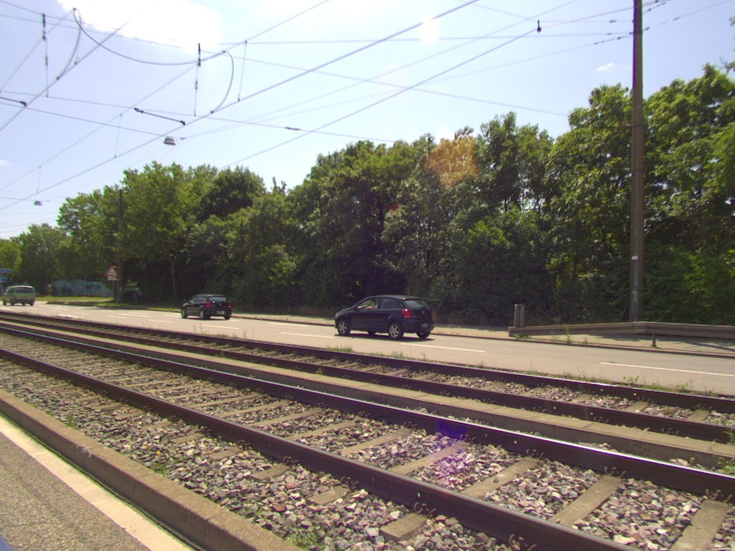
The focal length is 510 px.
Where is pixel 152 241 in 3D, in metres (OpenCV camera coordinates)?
(-20.13, -3.05, 49.02)

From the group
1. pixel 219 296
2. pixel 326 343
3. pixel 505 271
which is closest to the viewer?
pixel 326 343

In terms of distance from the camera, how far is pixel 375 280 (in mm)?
32196

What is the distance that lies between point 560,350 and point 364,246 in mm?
16745

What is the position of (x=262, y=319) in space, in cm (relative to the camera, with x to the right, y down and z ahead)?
(-696, 287, 3448)

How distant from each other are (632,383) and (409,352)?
256 inches

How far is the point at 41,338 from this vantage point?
16.7 meters

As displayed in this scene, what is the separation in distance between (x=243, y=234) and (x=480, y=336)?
25.5 meters

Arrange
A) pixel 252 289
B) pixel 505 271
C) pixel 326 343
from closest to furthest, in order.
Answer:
pixel 326 343
pixel 505 271
pixel 252 289

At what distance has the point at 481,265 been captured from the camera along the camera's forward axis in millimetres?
22453

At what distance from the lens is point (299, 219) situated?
3818cm

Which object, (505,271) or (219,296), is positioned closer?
(505,271)

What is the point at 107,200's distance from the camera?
6196cm

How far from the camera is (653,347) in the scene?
14833 mm

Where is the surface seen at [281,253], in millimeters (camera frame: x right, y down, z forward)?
(-6333, -1553, 38019)

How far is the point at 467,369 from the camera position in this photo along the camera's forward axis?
10.6 meters

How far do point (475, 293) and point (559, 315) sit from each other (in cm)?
376

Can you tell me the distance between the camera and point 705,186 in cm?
1740

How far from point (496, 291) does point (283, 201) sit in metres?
24.6

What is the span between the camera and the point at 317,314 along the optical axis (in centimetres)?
3230

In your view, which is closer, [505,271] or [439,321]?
[439,321]

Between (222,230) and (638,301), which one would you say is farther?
(222,230)

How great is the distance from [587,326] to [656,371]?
9.05 metres
